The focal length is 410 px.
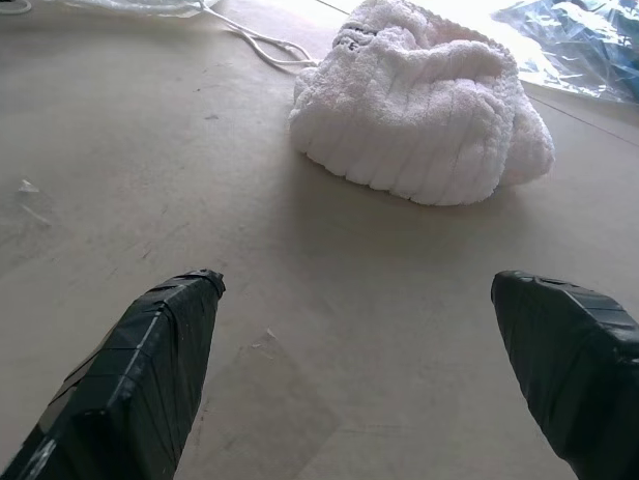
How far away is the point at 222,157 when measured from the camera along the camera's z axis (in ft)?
0.75

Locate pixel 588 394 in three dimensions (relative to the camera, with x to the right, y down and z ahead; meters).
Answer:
(0.043, 0.025, 0.066)

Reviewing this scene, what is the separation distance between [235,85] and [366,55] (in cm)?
11.3

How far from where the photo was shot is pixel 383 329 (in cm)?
16.6

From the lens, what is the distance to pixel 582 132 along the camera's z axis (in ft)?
1.10

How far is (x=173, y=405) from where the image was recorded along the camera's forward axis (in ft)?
0.23

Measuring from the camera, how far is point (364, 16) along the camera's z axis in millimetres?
245

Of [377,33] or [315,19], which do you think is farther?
[315,19]

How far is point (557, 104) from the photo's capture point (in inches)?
14.40

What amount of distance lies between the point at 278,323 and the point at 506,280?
0.303ft

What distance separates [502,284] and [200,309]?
7.0 cm

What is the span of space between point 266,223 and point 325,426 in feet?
0.32

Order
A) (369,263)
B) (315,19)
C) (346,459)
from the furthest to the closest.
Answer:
1. (315,19)
2. (369,263)
3. (346,459)

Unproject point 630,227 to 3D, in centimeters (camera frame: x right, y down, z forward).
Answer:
(19.0, -0.8, 25.1)

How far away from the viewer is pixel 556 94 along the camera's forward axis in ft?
1.23

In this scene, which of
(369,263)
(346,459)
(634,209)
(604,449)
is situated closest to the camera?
(604,449)

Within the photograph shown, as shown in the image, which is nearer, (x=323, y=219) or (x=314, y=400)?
(x=314, y=400)

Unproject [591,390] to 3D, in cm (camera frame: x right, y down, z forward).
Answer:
(4.3, 2.4, 6.5)

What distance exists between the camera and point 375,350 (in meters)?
0.16

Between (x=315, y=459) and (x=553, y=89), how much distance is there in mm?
401

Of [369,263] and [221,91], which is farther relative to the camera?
[221,91]

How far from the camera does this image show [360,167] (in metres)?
0.21

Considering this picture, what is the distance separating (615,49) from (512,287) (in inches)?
17.79
